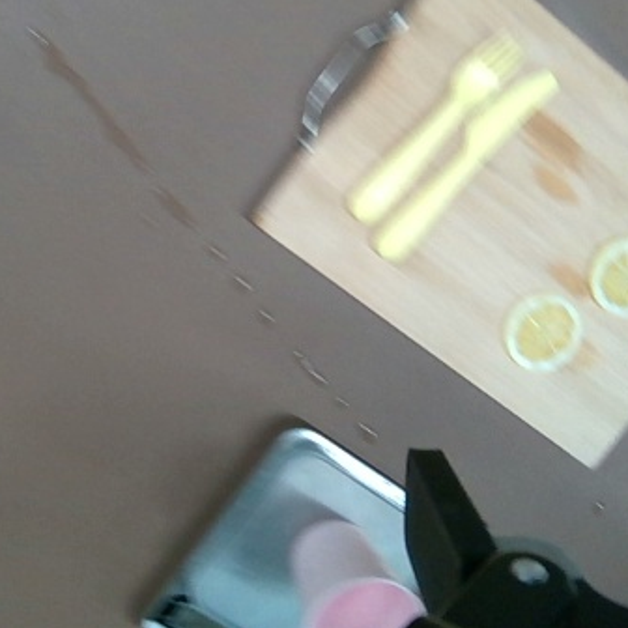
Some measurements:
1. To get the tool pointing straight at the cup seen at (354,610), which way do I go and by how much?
78 mm to the right, then 195 mm down
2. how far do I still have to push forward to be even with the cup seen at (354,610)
246 mm
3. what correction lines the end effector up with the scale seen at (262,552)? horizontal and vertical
26 mm to the right, then 209 mm down
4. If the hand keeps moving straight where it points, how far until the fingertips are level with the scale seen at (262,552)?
333 mm
